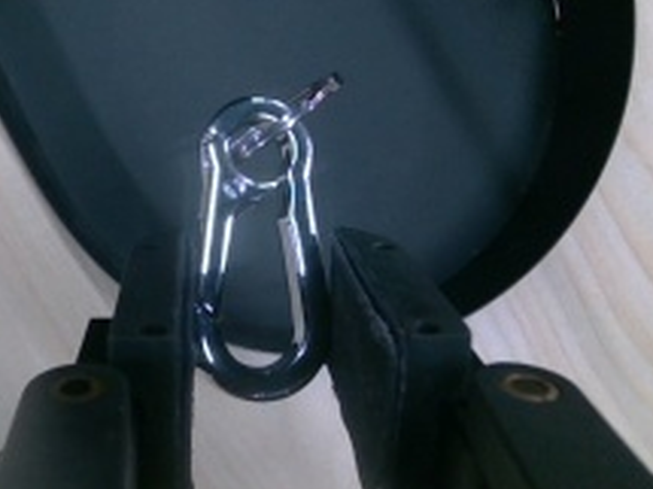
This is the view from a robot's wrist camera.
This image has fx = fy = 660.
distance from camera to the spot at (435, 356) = 8 cm
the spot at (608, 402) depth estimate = 22 cm
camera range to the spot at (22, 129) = 17 cm
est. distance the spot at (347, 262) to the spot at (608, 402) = 15 cm
